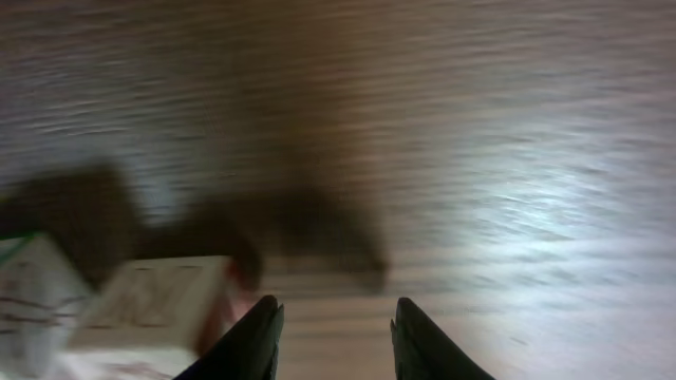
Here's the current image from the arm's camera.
From the wrist camera view, how far is the pale block at 160,301 from the fingertips?
a) 0.045 m
b) 0.023 m
a
